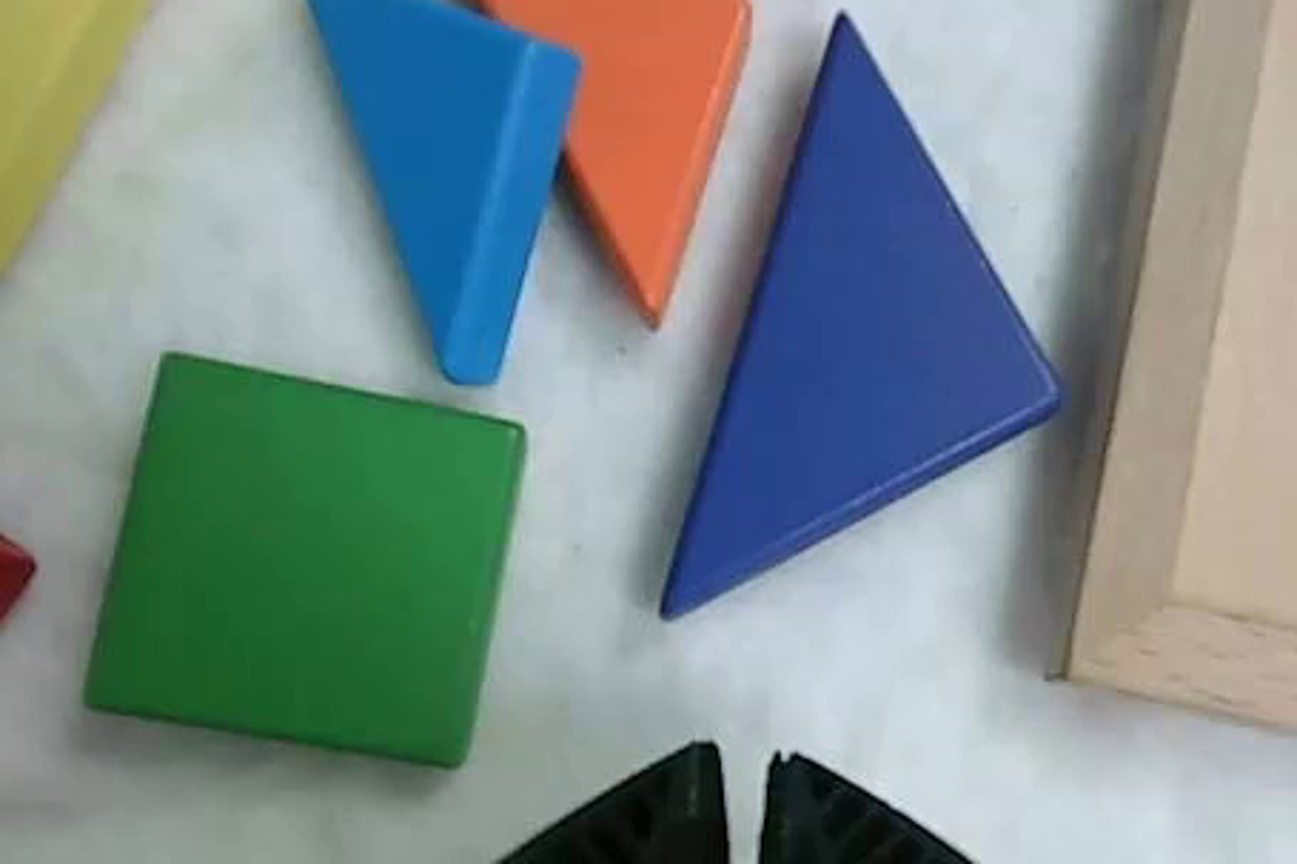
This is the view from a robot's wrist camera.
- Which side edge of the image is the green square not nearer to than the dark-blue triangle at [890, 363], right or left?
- Right.
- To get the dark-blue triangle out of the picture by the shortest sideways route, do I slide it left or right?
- Right.
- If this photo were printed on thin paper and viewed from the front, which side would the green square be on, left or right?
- Left.
